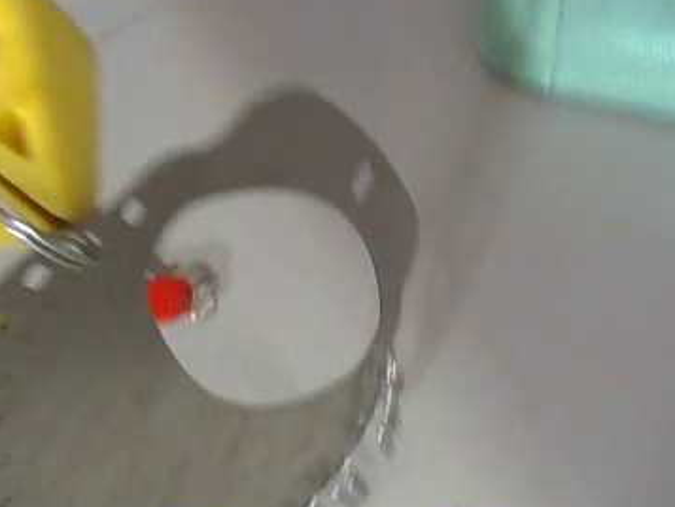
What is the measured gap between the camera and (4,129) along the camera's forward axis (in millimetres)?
105

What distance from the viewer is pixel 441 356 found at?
0.299 metres

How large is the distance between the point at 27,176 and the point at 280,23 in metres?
0.351

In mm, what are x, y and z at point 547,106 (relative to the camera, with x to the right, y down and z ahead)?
(102, -71, 366)

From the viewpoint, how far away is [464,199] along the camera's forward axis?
0.342 m

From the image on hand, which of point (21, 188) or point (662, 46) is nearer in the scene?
point (21, 188)

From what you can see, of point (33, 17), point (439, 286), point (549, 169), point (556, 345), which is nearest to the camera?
point (33, 17)

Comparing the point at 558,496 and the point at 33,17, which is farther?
the point at 558,496

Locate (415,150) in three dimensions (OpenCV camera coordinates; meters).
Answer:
(0.037, -0.050, 0.364)

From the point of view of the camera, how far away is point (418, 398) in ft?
0.952

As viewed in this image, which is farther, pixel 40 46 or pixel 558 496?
pixel 558 496

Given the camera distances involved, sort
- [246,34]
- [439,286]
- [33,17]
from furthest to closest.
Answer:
[246,34], [439,286], [33,17]

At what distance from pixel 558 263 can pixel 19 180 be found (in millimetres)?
252

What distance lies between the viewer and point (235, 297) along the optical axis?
0.331 meters

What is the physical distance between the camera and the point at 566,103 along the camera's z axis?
0.366 meters

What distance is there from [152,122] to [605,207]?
237mm

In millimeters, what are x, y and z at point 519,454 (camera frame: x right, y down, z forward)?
(67, 74, 272)

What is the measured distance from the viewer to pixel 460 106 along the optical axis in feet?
1.231

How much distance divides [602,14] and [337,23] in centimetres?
15.8

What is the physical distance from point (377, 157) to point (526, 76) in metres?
0.083

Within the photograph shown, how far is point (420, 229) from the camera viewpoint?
336 mm

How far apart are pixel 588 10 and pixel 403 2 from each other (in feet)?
0.440

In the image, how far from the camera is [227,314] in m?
0.326
